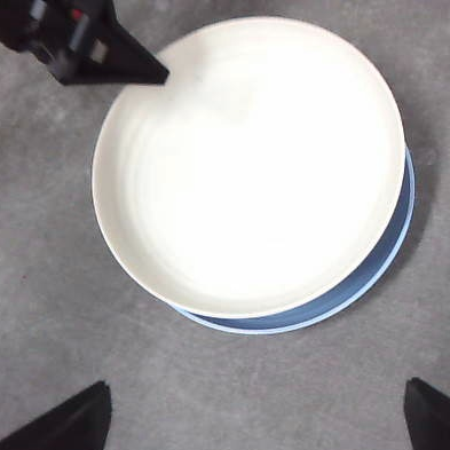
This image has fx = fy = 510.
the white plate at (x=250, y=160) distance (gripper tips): 26.7 cm
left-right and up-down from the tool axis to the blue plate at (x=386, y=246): 8.1 cm to the right; 3.1 cm down
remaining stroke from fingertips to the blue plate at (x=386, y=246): 20.8 cm
